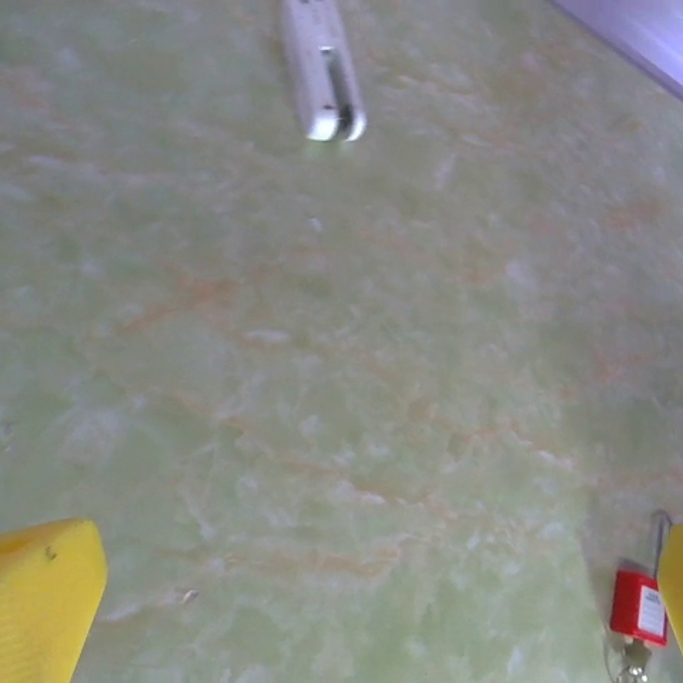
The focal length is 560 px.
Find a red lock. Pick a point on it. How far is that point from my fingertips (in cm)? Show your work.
Where the fingertips would meet: at (380, 515), depth ~ 9.5 cm
Red lock: at (638, 608), depth ~ 41.5 cm
Ahead = object depth - fingertip depth = 41.5 - 9.5 = 32.0 cm
Right of the fingertips ~ 19.6 cm
Down from the fingertips ~ 17.0 cm
Straight-line distance = sqrt(ahead**2 + right**2 + down**2) = sqrt(32.0**2 + 19.6**2 + 17.0**2) = 41.2 cm
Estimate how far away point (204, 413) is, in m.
0.325
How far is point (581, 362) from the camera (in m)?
0.471
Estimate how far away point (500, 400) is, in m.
0.424
